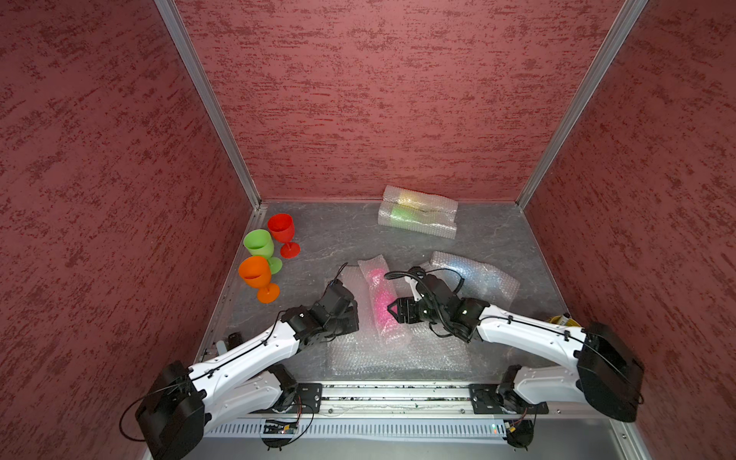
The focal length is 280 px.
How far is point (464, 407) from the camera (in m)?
0.75
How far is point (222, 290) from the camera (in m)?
1.01
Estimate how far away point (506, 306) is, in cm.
87.5
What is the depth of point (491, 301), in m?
0.93
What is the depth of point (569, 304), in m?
0.98
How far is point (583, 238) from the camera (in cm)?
90.6
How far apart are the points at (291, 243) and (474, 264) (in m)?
0.68
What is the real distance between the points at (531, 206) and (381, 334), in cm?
87.7
